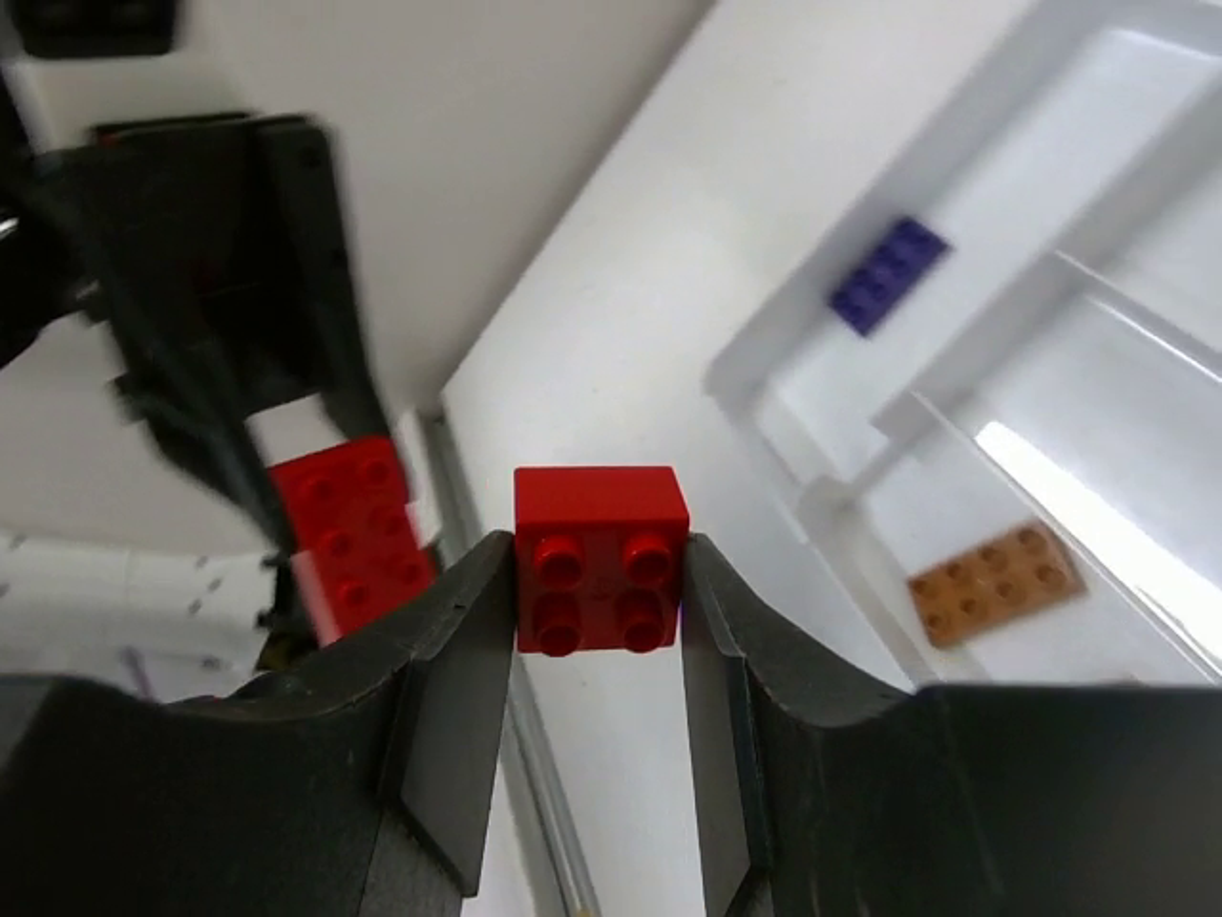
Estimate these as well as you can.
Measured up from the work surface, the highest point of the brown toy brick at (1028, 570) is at 17 mm.
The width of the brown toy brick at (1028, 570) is 31 mm.
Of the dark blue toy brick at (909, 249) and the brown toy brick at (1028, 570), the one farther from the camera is the dark blue toy brick.
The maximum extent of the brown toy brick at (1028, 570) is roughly 65 mm.
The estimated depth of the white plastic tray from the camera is 323 mm.
